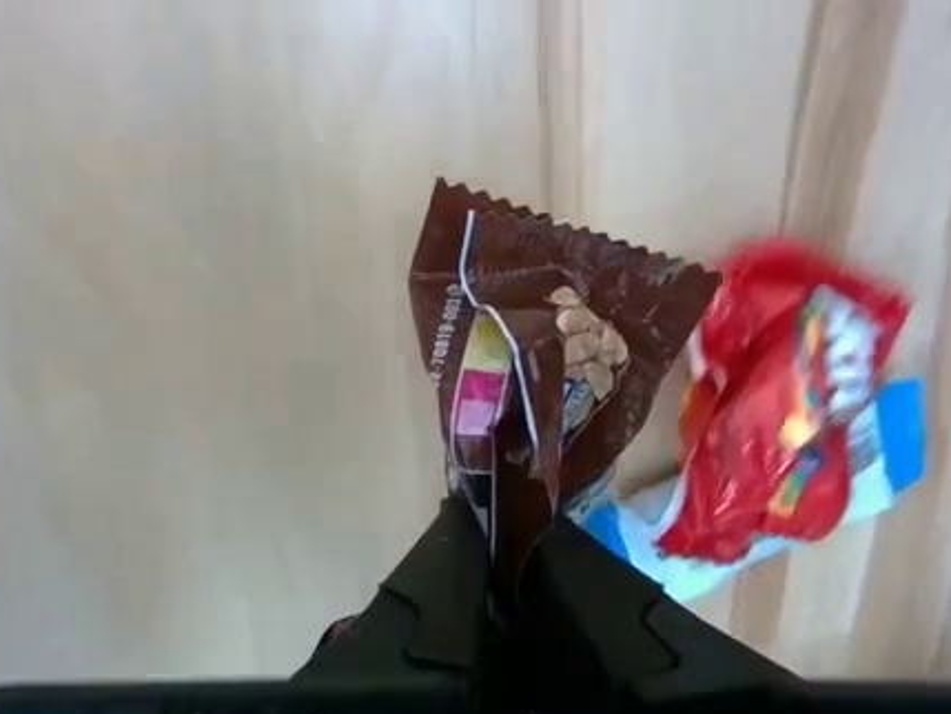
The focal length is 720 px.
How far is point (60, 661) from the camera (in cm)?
16.6
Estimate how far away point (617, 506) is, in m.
0.173
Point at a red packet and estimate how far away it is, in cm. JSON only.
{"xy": [785, 400], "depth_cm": 14.7}
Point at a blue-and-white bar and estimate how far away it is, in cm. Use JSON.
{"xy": [885, 433], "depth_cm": 18.0}
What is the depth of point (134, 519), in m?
0.156
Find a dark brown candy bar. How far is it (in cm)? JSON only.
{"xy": [535, 355], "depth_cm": 8.8}
